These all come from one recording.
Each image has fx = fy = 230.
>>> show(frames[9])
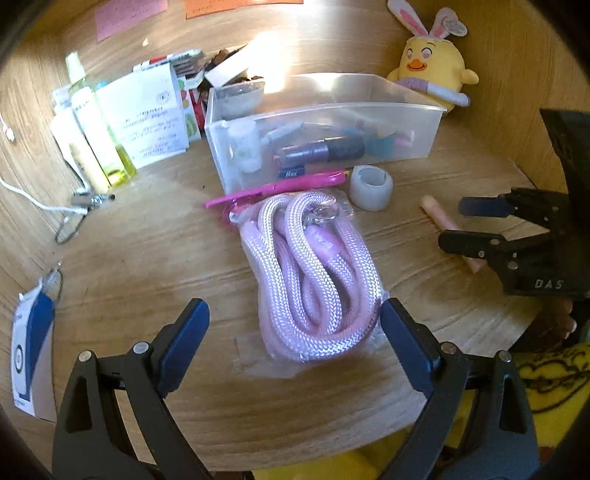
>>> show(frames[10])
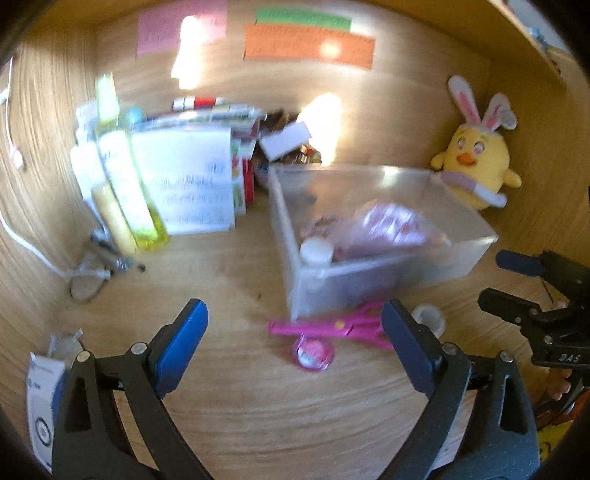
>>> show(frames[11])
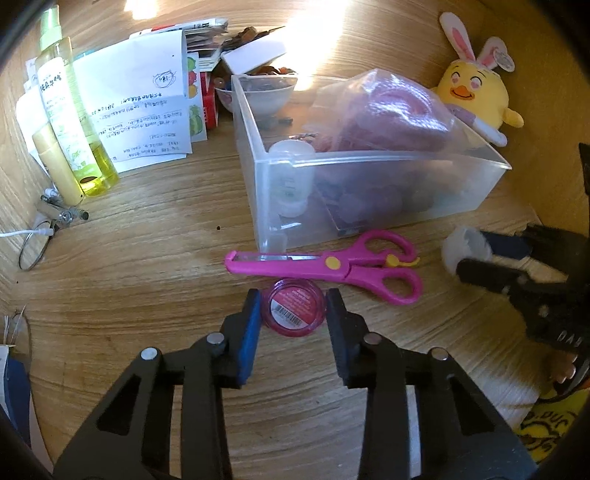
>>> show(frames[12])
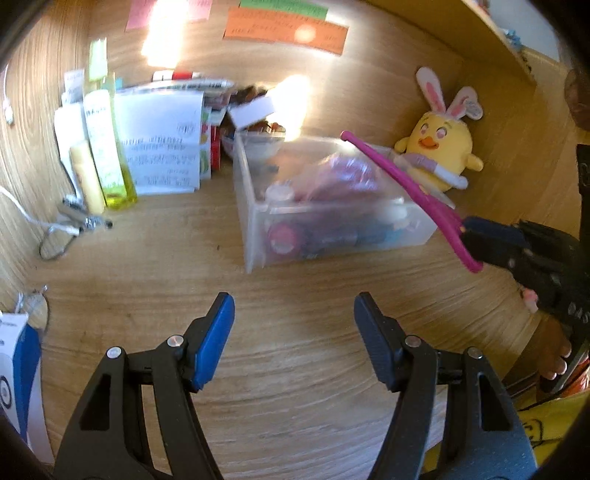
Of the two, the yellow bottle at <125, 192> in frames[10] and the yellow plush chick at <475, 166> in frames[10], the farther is the yellow plush chick.
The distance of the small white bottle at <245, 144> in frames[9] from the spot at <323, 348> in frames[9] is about 6.1 inches.
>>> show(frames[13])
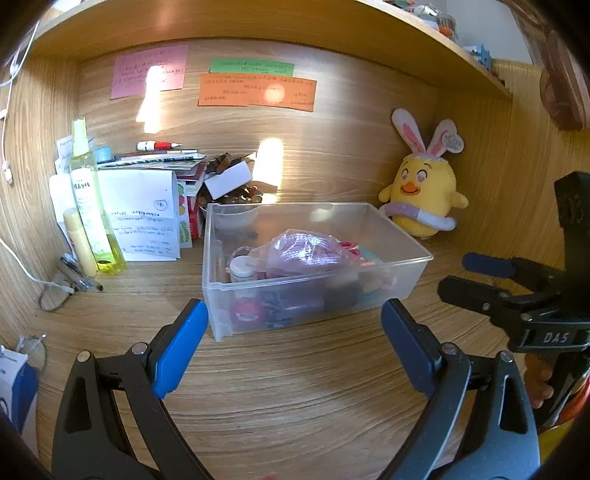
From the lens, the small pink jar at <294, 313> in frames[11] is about 4.6 inches away.
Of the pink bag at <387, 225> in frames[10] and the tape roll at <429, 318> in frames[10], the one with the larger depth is the tape roll.
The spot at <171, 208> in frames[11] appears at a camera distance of 6.5 inches.
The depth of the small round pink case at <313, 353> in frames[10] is 6.6 inches.
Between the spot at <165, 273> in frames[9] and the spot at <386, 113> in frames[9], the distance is 9.5 inches.
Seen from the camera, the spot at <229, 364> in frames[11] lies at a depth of 2.6 inches.
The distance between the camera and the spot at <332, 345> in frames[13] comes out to 8.4 inches.
